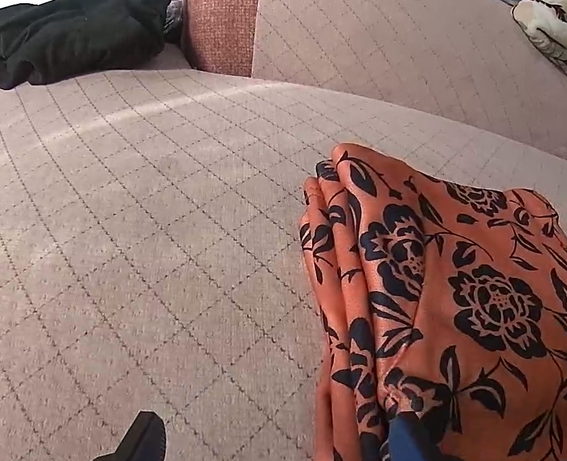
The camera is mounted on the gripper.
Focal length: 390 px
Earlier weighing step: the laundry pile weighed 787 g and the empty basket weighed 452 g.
(1) what's the real distance the black garment at (52, 36) to the folded orange floral garment at (462, 324)
[millimetres] Roughly is fine.
Solution: 506
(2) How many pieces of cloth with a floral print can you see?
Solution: There is one piece of cloth with a floral print.
(3) Compute the depth of the surface at (525, 137) in camera coordinates. [millimetres] Roughly is fine.
Solution: 567
(4) The pink quilted sofa seat at (52, 260) to the surface at (548, 298), how far, in millimetres? Roughly is fine.
Solution: 337
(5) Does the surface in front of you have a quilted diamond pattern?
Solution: Yes, it does.
(6) From where this photo was taken, how far away is the black garment at (52, 36), in millimetres? Roughly is fine.
Solution: 375
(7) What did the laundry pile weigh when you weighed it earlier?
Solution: The laundry pile weighed 787 g.
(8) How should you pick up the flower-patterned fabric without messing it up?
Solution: Grip all the layers together and lift gently.
